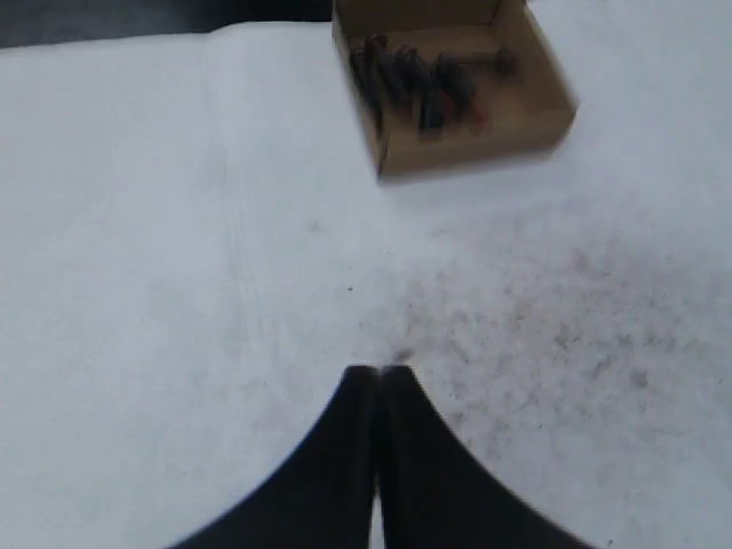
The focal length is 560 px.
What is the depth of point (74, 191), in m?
0.416
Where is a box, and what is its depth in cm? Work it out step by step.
Location: (480, 145)
Edges: (356, 90), (552, 55)
Size in the image = sqrt((552 - 356)**2 + (90 - 55)**2) = 199 px
Actual size ~ 16.1 cm
Distance = focal length * actual size / size in the image = 560 * 16.1 / 199 = 45.3 cm
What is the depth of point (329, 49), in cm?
50.4
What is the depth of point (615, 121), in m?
0.498
